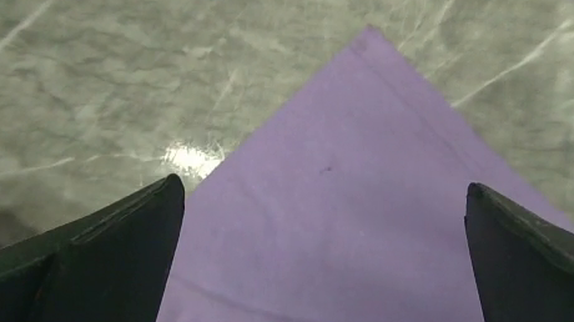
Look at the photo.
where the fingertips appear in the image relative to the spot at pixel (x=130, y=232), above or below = above
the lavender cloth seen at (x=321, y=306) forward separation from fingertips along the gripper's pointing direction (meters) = 0.02
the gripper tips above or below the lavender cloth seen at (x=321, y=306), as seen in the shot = above
